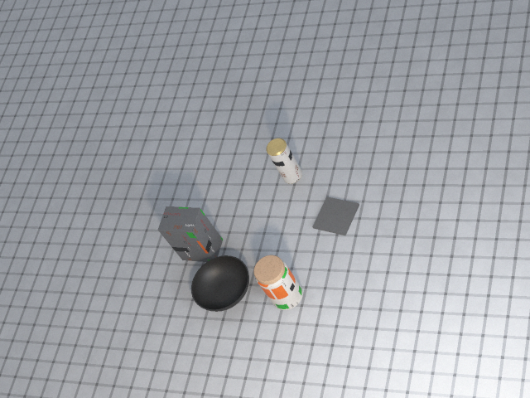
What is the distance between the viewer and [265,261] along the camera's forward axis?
2488mm

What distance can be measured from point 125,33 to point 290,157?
0.88 metres

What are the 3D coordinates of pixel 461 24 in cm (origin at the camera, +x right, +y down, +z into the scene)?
(51.9, -46.0, 285.6)

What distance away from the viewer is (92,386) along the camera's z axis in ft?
8.65

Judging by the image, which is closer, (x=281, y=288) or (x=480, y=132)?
(x=281, y=288)

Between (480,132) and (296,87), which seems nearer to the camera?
(480,132)

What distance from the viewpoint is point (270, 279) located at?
2457 millimetres

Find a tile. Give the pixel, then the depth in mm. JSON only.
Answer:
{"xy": [335, 215], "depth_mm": 2653}

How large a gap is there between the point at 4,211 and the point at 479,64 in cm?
137.2

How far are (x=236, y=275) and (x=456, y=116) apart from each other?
26.60 inches

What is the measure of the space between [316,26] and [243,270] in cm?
79.2

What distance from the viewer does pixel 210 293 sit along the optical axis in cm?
266.0

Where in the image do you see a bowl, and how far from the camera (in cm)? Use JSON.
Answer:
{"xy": [220, 283], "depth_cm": 266.6}

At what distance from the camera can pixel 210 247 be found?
2683 millimetres

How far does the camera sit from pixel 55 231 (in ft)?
9.70

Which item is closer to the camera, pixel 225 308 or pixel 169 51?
pixel 225 308

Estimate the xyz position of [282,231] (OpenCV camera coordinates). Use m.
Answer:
(0.044, 0.081, 2.692)

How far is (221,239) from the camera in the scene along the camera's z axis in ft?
8.97

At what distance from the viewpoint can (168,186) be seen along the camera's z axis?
9.530 feet
